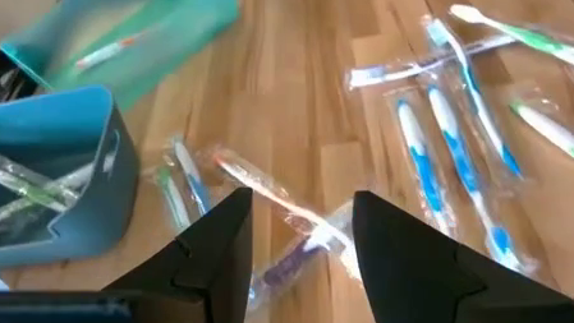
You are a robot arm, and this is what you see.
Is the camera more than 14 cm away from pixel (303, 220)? Yes
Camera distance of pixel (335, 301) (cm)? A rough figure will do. 29
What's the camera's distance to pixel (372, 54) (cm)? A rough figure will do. 43
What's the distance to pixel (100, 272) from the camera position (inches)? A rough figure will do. 13
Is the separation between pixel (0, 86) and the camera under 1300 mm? Yes
